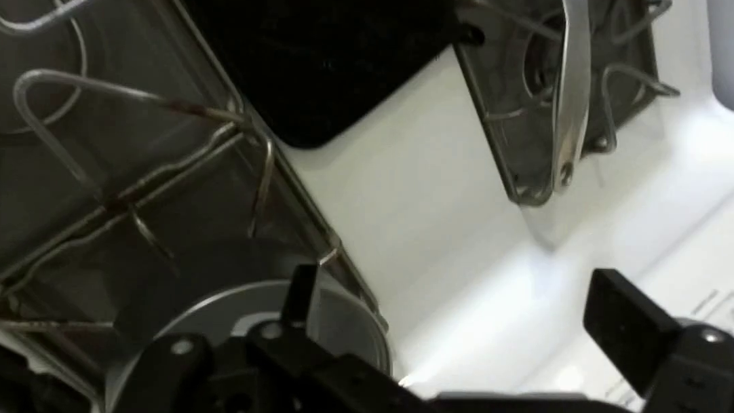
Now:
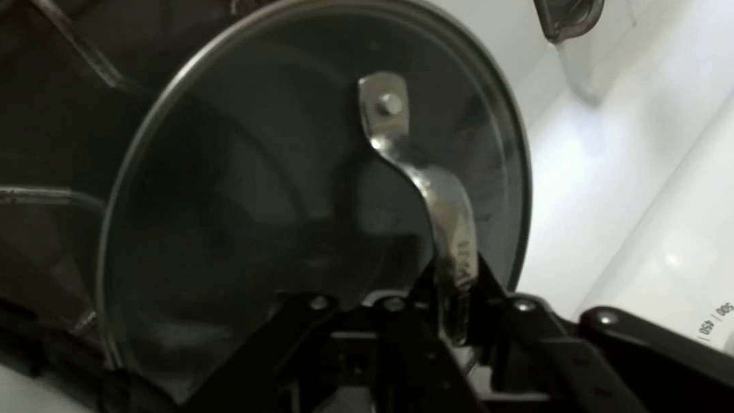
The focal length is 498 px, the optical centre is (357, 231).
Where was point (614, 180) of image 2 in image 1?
[546, 321]
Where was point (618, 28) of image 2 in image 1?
[584, 190]
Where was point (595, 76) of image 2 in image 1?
[555, 228]
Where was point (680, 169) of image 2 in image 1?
[571, 339]
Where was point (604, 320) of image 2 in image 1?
on the gripper
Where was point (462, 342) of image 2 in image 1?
on the gripper
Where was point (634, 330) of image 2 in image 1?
on the gripper
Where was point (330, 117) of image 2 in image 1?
hidden
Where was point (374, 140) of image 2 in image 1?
hidden
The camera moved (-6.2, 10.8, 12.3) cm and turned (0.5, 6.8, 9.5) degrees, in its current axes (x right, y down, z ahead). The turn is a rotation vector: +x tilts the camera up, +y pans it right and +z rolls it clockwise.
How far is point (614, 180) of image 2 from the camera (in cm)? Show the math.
In image 1: (546, 321)
Lens distortion: small
Without the rotation = (546, 321) rotated by (-0.5, -6.8, -9.5) degrees = (493, 295)
Parallax in x = 493 - 614 = -121 px
Pixels from centre = 493 - 357 = 136 px
Depth = (focal length * move right - pixels from centre * move ahead) / parallax = (498 * (-6.2) - 136 * 12.3) / (-121) = (-3087.6 - 1672.8) / (-121) = -4760.4 / (-121) = 39.3 cm
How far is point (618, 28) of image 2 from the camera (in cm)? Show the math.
In image 1: (584, 190)
Lens distortion: small
Without the rotation = (584, 190) rotated by (-0.5, -6.8, -9.5) degrees = (507, 166)
Parallax in y = 166 - 28 = 138 px
Pixels from centre = 166 - 231 = -65 px
Depth = (focal length * move down - pixels from centre * move ahead) / parallax = (498 * 10.8 - (-65) * 12.3) / 138 = (5378.4 - (-799.5)) / 138 = 6177.9 / 138 = 44.8 cm
